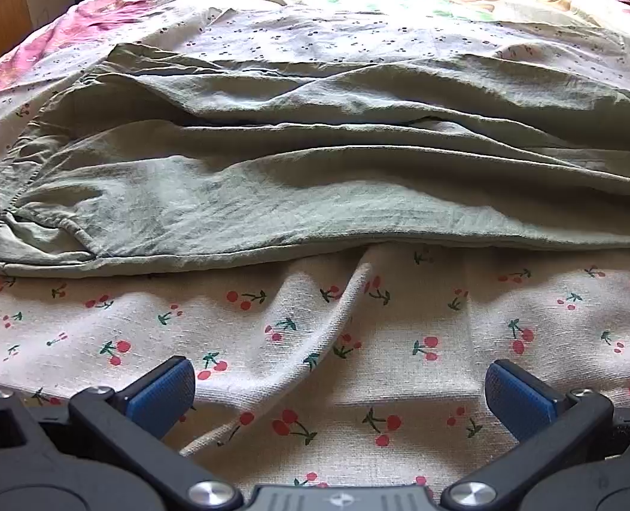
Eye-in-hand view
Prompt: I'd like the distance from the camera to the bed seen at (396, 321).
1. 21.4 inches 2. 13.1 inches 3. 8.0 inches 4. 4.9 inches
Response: 3. 8.0 inches

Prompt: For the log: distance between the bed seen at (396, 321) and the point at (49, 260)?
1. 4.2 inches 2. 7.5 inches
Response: 2. 7.5 inches

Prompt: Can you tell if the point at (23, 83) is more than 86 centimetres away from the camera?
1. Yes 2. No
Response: 2. No

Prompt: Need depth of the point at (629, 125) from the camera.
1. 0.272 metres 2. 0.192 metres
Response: 1. 0.272 metres

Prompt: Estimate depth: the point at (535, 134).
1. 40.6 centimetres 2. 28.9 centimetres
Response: 2. 28.9 centimetres

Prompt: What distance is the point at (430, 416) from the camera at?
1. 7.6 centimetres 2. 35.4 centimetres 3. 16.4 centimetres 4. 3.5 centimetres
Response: 3. 16.4 centimetres

